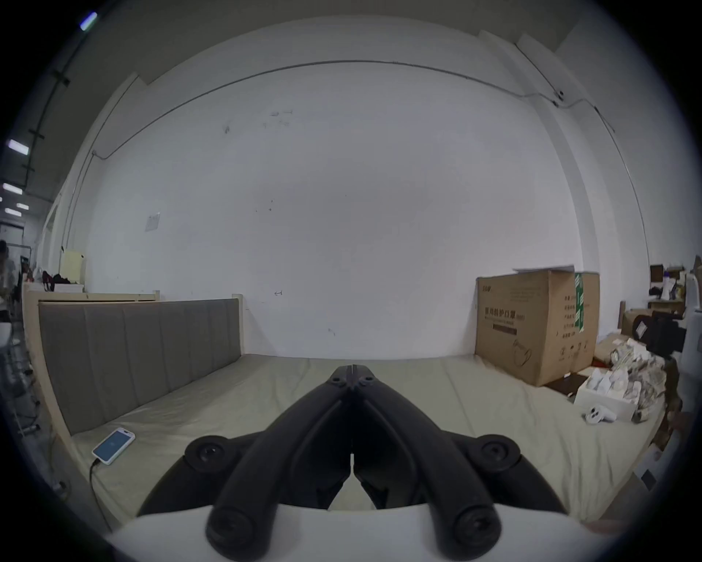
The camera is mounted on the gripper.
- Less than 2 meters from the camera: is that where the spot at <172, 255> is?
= Yes
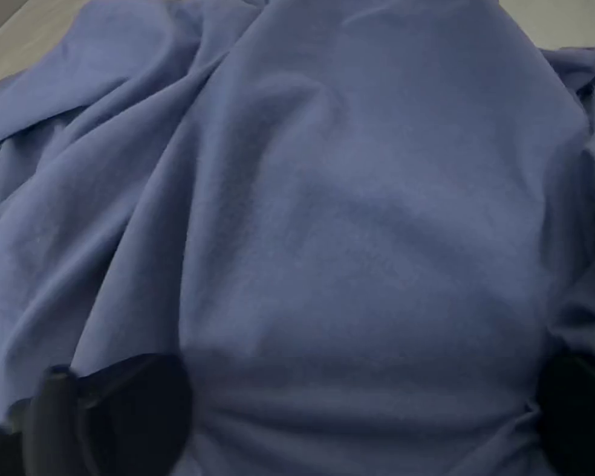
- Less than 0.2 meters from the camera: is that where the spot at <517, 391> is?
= Yes
